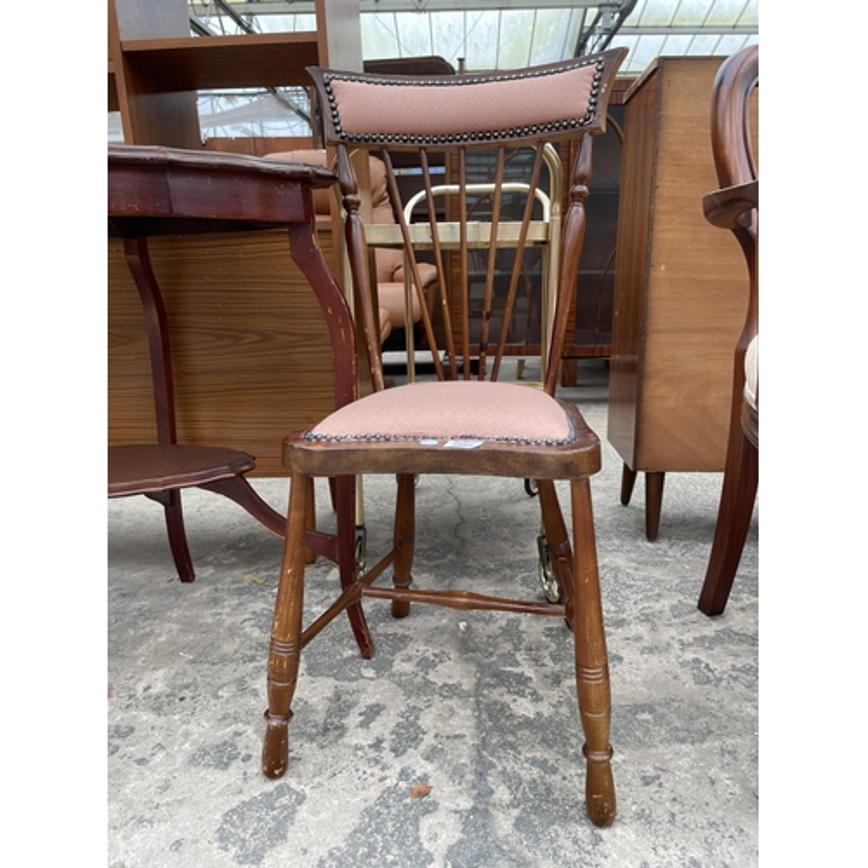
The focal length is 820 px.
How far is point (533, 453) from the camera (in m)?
0.93
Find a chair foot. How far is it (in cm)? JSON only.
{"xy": [599, 789], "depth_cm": 95.0}
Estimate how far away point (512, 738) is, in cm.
109.6
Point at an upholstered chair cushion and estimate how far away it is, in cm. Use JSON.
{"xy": [450, 415], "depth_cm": 100.3}
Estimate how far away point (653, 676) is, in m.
1.22
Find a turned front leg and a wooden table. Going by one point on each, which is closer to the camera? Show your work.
Turned front leg: at (592, 660), depth: about 95.4 cm
Wooden table: at (195, 216), depth: about 115.4 cm
Comparison: 95.4 < 115.4
Closer to the camera: turned front leg
